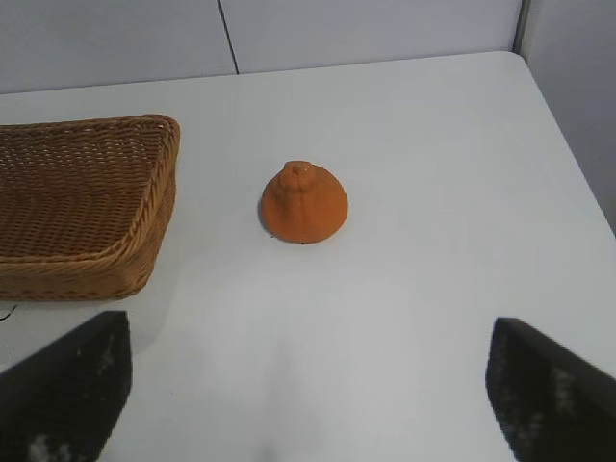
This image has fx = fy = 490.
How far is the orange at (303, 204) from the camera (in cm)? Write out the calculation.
Physical size ~ 9.3 cm
Edges: (265, 188), (344, 221)
Apparent size = sqrt((344 - 265)**2 + (221 - 188)**2) = 86 px
Depth = focal length * physical size / apparent size = 490 * 9.3 / 86 = 53.0 cm
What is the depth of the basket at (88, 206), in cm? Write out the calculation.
Physical size ~ 19.3 cm
Edges: (89, 119), (89, 299)
Apparent size = 299 - 119 = 180 px
Depth = focal length * physical size / apparent size = 490 * 19.3 / 180 = 52.5 cm
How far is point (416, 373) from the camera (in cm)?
41.1
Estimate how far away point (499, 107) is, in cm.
65.5
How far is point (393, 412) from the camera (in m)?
0.391
